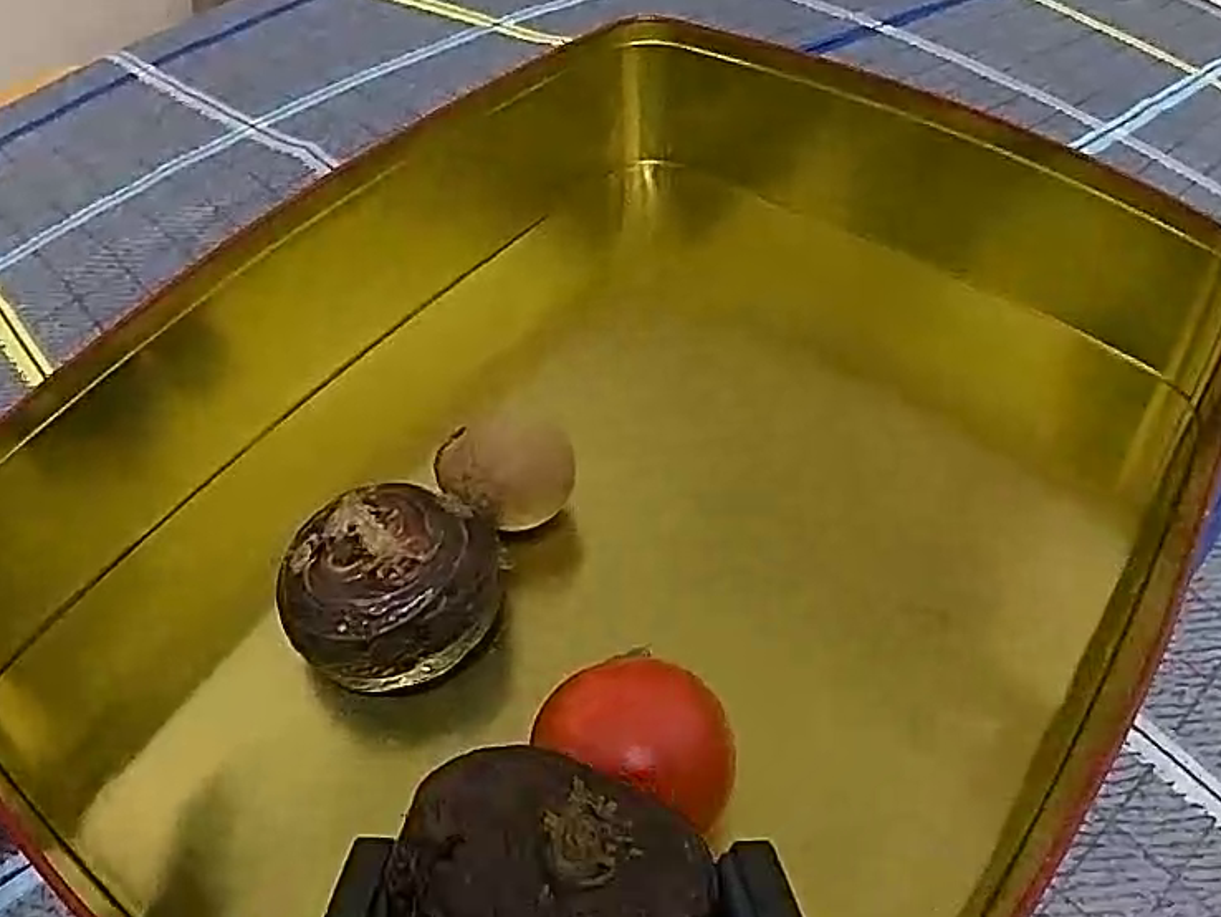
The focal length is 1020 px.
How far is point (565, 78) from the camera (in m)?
0.232
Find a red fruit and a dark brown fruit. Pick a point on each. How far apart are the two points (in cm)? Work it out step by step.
Red fruit: at (637, 735), depth ≈ 14.3 cm
Dark brown fruit: at (389, 586), depth ≈ 16.5 cm
Gap across the image ≈ 4.4 cm
Depth gap = 16.5 − 14.3 = 2.2 cm
Total distance = √(gap across the image² + depth gap²) = √(4.4² + 2.2²) = 4.9 cm
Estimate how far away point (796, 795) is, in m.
0.166
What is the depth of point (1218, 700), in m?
0.168
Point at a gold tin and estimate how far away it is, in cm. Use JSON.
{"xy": [899, 101], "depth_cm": 21.2}
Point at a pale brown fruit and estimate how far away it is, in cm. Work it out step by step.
Location: (510, 474)
Edge pixels: (461, 429), (567, 507)
Size in the image = √((567 − 461)² + (507 − 429)²) = 132 px
Real size ≈ 2.5 cm
Distance from the camera = focal length × real size / size in the image = 1020 × 2.5 / 132 = 19.3 cm
